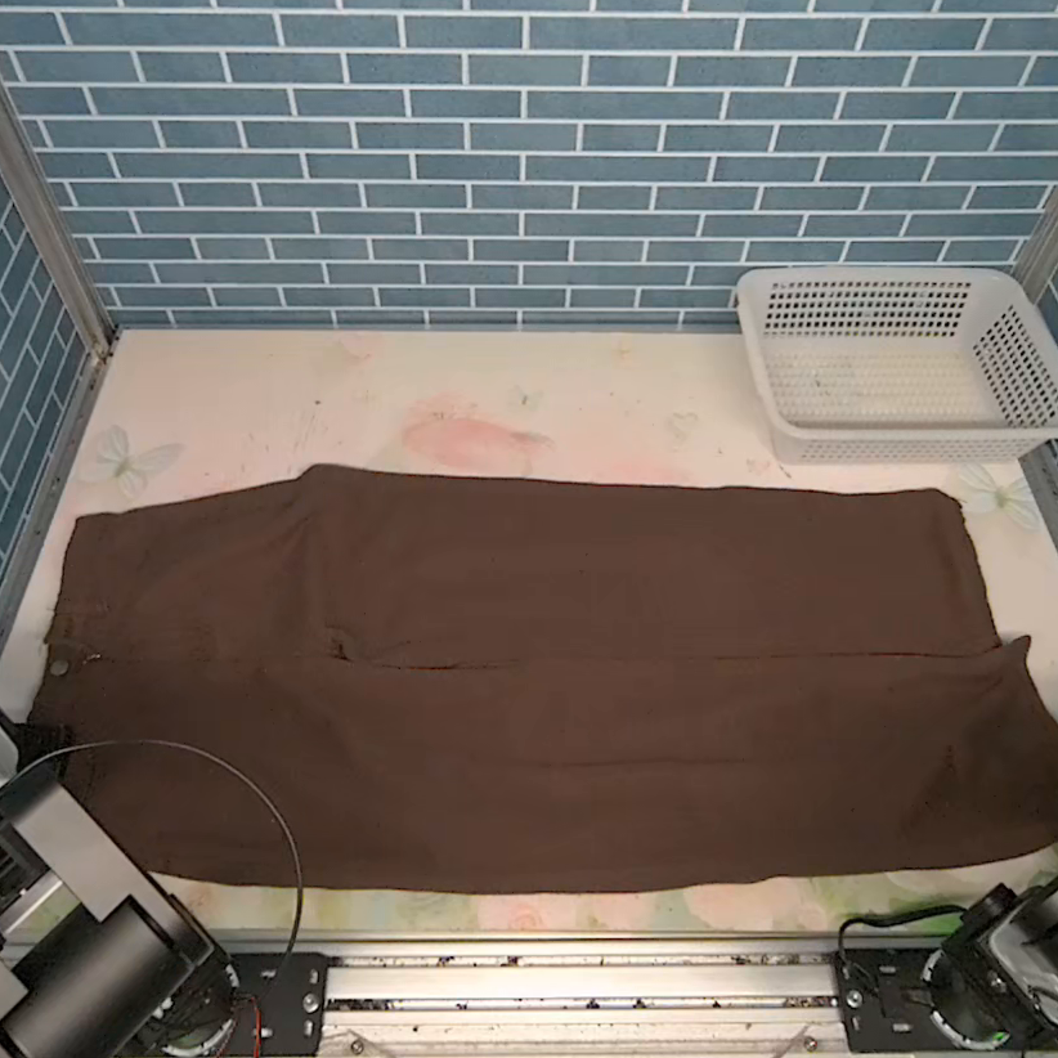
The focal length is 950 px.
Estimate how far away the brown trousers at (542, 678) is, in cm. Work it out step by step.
Edges: (55, 678), (1030, 678)
Actual size ~ 95.4 cm
Size in the image = 1030 - 55 = 975 px
Depth = focal length * actual size / size in the image = 950 * 95.4 / 975 = 93.0 cm
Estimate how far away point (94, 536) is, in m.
1.017
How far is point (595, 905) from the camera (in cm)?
80.4
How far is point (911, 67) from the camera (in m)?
0.994
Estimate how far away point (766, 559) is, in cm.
99.9
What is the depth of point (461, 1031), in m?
0.746
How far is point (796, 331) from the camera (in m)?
1.200
